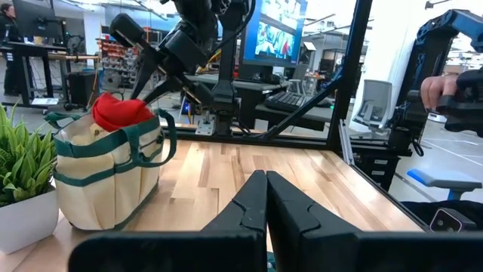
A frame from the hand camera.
(1) How is the small green leafy plant positioned relative to the gripper's fingertips? Answer with x, y, z in millimeters, where the camera axes are x right, y down, z forward.
Solution: (-267, -3, 178)
